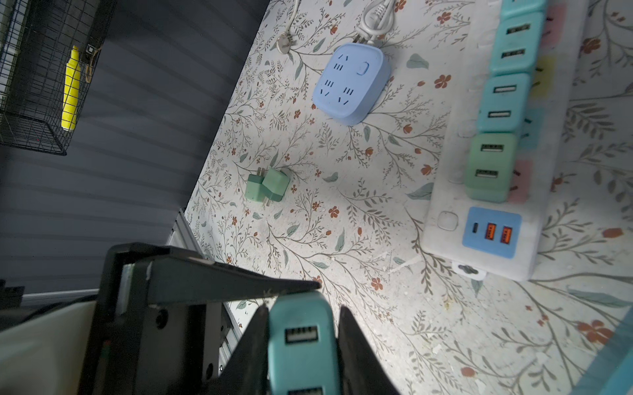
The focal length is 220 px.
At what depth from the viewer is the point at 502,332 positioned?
0.190 meters

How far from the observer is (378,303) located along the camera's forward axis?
0.261 meters

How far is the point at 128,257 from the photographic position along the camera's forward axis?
0.113m

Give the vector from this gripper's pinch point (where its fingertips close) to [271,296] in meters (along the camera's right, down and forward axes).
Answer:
(-0.015, -0.003, 0.013)

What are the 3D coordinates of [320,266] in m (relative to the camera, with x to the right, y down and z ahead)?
(0.023, 0.101, 0.322)

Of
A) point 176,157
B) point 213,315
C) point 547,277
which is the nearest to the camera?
point 213,315

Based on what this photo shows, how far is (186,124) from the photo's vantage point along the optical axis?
23.80 inches

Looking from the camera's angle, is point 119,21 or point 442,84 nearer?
point 442,84

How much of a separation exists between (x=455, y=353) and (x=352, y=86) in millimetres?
305

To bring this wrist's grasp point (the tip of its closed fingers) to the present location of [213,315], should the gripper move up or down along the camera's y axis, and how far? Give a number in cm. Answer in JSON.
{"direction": "down", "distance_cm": 2.4}

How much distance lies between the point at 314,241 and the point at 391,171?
14.6 centimetres

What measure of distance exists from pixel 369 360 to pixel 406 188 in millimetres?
229

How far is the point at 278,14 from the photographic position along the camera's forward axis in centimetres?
53.1

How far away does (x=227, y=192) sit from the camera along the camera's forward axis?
1.740 ft

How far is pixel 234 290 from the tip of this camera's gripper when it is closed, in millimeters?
34

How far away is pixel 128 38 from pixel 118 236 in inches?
18.44

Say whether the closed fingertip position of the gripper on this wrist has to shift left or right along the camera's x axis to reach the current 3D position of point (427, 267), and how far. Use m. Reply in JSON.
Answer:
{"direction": "right", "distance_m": 0.131}

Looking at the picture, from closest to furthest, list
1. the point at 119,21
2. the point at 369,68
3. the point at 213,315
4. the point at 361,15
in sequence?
the point at 213,315, the point at 369,68, the point at 361,15, the point at 119,21

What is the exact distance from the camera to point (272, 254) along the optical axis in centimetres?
39.1

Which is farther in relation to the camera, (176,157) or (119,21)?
(176,157)

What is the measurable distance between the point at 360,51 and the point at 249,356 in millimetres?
348

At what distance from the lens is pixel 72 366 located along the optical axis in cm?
9.8

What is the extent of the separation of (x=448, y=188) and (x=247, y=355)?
216mm

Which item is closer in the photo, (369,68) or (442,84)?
(442,84)

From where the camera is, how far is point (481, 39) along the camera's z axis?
21.6 cm

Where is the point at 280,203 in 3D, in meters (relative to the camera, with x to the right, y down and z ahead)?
(-0.045, 0.019, 0.403)

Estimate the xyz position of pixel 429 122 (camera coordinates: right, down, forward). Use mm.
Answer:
(147, -77, 262)
